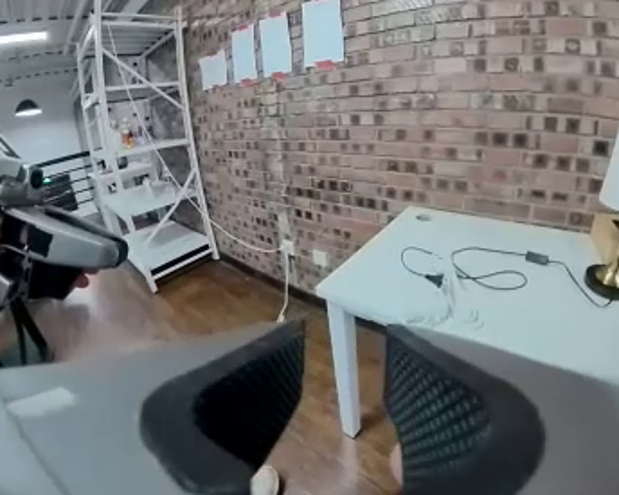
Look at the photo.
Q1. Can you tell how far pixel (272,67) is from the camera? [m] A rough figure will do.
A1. 1.17 m.

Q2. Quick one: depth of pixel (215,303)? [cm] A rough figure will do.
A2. 184 cm.

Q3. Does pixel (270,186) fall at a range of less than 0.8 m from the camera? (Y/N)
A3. N.

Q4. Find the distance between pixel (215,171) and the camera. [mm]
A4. 1883 mm.

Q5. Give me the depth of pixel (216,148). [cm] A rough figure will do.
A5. 175 cm.

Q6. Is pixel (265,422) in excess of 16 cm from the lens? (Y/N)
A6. N.

